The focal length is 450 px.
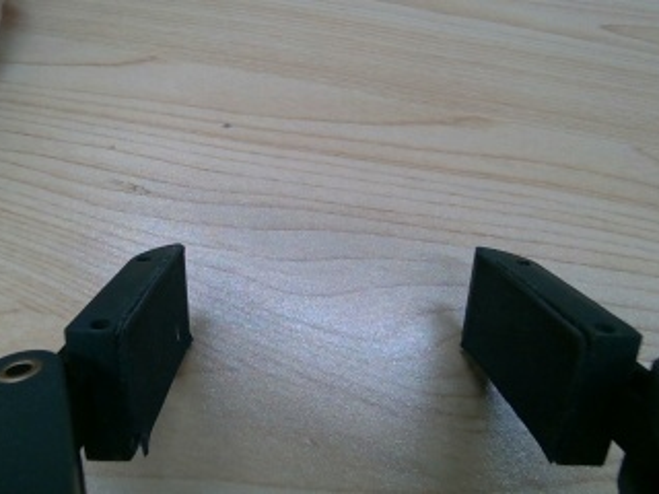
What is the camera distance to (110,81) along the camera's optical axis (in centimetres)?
14.7

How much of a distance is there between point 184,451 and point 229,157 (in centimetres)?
8.2

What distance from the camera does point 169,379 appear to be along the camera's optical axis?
3.10 inches

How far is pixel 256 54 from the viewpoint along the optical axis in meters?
0.16

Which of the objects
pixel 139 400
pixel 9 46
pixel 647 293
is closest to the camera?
pixel 139 400

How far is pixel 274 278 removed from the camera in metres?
0.12

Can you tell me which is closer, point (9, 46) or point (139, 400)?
point (139, 400)

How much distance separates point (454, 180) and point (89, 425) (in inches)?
4.41

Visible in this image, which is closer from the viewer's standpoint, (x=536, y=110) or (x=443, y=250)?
(x=443, y=250)

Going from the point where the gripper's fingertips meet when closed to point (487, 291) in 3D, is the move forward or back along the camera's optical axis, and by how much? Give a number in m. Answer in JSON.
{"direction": "back", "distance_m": 0.026}

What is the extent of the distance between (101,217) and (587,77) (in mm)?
167

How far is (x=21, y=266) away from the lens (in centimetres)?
11.0

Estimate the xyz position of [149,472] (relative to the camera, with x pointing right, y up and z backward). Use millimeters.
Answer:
(-38, -47, -90)

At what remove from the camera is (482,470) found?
97 millimetres

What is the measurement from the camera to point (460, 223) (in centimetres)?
12.8

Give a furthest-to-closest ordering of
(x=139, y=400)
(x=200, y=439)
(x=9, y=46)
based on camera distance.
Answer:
(x=9, y=46) → (x=200, y=439) → (x=139, y=400)

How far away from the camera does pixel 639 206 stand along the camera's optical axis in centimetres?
13.6

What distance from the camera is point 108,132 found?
0.443 ft

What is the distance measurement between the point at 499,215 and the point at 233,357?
0.272 ft

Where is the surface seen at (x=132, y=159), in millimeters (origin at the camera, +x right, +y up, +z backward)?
(-60, 27, -130)

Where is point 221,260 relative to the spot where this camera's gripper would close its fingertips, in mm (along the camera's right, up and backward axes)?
(-27, 3, -3)

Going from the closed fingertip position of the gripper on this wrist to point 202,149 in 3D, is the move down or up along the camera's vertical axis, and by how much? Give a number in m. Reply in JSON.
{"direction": "up", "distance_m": 0.037}

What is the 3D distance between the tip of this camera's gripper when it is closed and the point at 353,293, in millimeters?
9

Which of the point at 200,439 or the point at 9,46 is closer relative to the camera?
the point at 200,439

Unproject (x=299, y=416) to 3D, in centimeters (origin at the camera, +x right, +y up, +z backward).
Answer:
(-0.7, -3.7, -9.9)

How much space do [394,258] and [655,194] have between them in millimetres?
82
